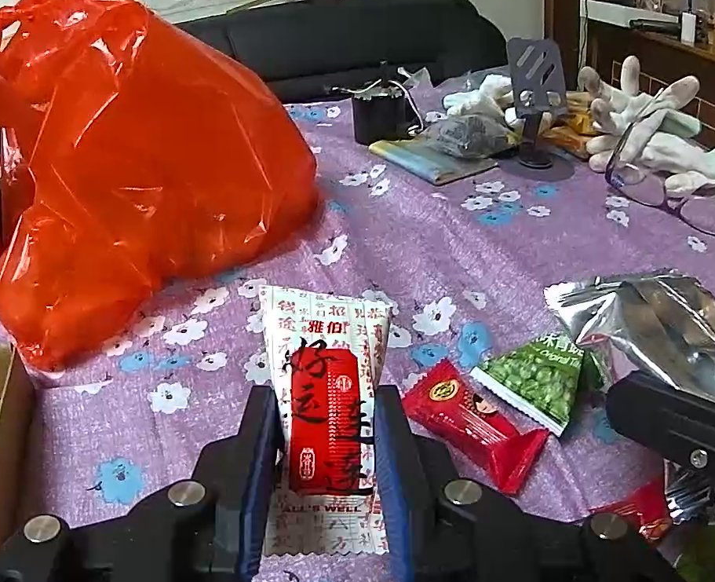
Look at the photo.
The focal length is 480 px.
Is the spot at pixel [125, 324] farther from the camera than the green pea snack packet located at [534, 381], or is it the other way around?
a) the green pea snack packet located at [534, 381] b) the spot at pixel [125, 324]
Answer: b)
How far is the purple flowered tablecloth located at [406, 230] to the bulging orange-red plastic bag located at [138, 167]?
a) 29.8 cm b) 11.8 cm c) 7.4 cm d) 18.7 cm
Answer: d)
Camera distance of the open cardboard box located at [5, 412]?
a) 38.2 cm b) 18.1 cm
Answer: b)
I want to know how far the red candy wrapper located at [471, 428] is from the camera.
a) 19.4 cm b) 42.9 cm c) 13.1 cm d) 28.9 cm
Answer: a)
